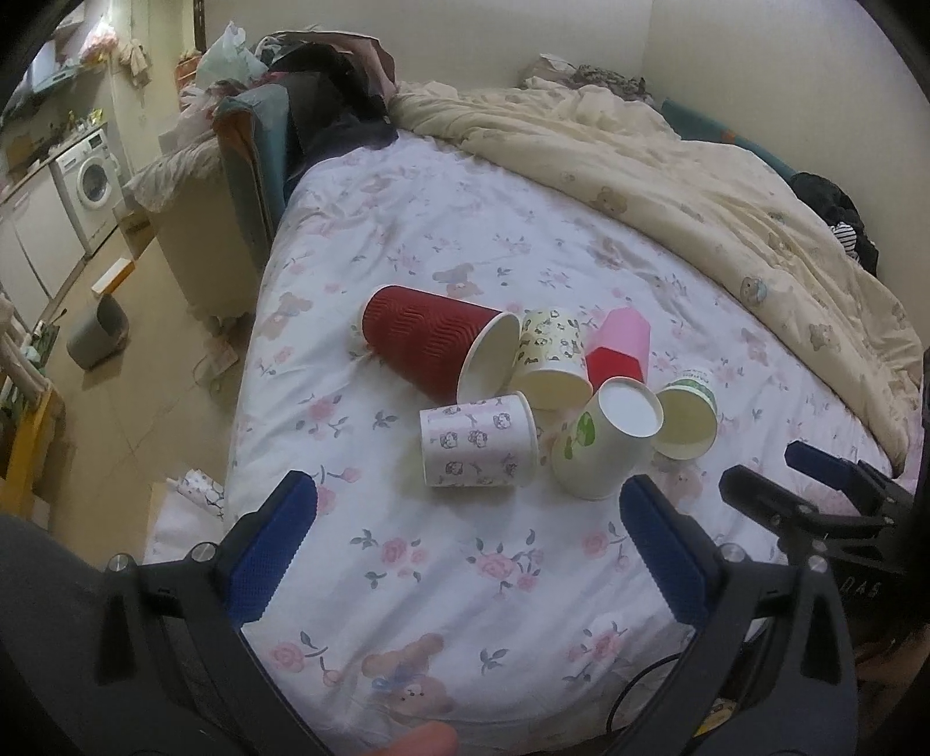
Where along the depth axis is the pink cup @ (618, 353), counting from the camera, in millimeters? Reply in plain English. The camera sees the pink cup @ (618, 353) at a depth of 289 millimeters.
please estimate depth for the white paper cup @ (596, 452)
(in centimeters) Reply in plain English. The white paper cup @ (596, 452) lies at roughly 23.3 centimeters from the camera.
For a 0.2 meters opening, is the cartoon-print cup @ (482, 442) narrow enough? Yes.
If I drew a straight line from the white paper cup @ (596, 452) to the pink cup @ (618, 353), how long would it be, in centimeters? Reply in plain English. The vector from the white paper cup @ (596, 452) to the pink cup @ (618, 353) has a length of 10.0 centimeters.
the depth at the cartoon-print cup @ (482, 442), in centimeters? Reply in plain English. From where the picture was taken, the cartoon-print cup @ (482, 442) is about 22.3 centimeters away.
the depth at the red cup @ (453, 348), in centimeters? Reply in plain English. The z-distance from the camera to the red cup @ (453, 348) is 25.6 centimeters.
